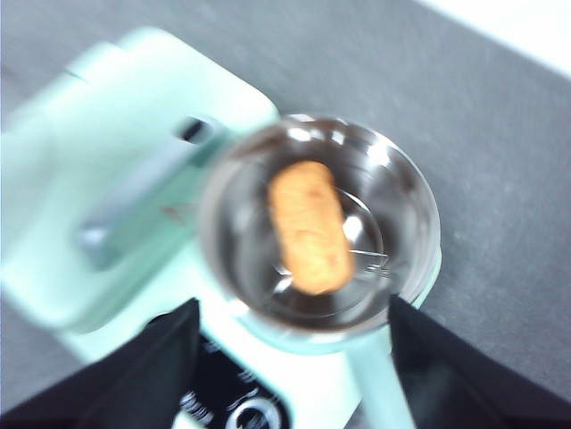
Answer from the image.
At its longest, the potato measures roughly 9.0 cm.
Side to side, the width of the potato is about 4.6 cm.
The potato has a depth from the camera of 25.2 cm.
